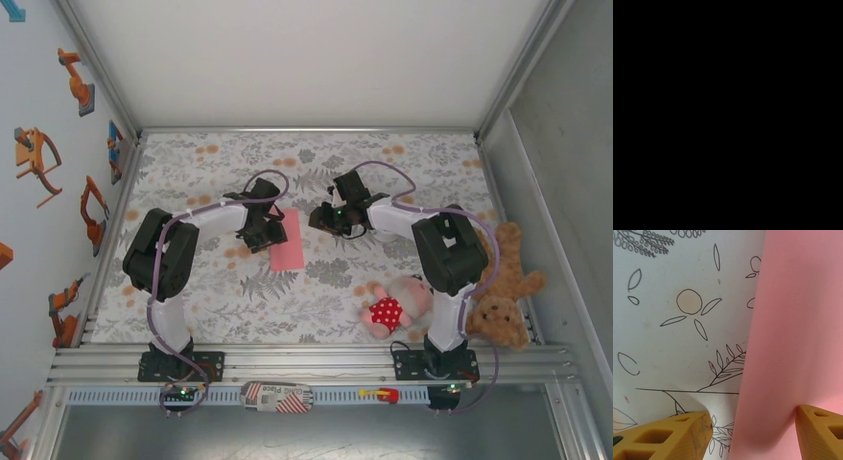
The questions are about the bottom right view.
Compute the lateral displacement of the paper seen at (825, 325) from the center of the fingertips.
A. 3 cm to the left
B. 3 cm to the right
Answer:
B. 3 cm to the right
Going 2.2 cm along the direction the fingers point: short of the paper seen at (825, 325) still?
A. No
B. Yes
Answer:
A. No
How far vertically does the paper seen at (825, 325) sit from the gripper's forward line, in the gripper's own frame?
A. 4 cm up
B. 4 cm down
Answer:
A. 4 cm up
